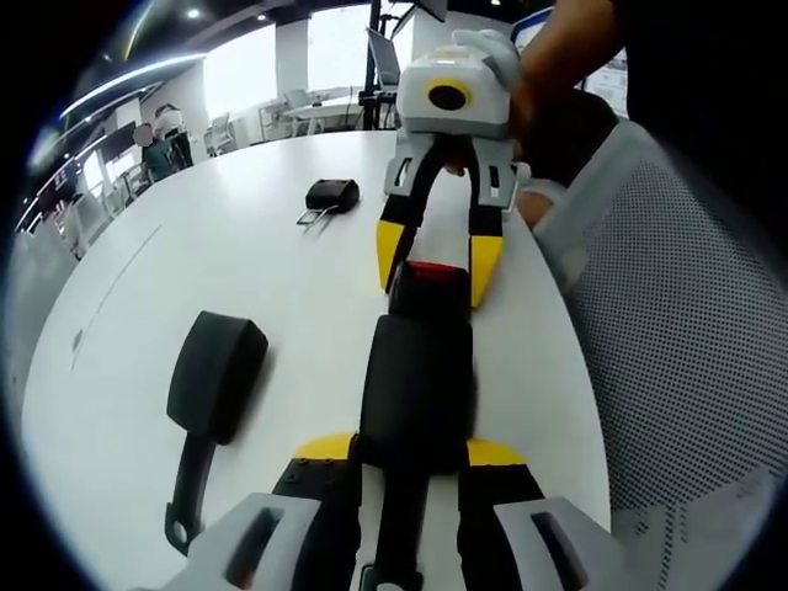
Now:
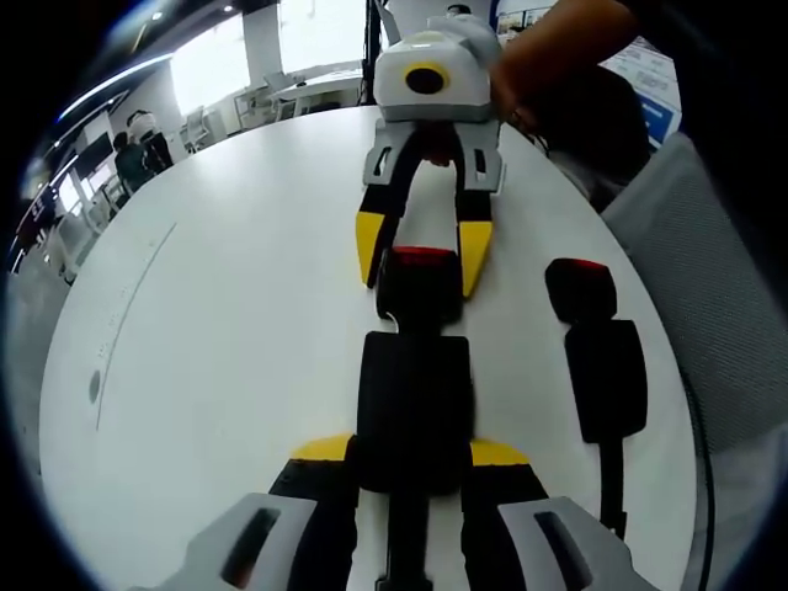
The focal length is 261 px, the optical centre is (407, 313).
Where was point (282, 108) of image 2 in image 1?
[298, 126]
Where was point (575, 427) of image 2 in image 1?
hidden
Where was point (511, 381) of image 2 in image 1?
[318, 369]
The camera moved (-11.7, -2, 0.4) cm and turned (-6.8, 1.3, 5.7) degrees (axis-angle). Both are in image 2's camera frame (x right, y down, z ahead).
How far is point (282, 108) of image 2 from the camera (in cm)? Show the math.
Match in image 1: (298, 126)
Lens distortion: too large to triangulate
Depth by eye ≈ 144.4 cm
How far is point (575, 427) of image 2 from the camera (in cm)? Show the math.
Match in image 1: hidden, so can't triangulate
Depth by eye ≈ 12.7 cm
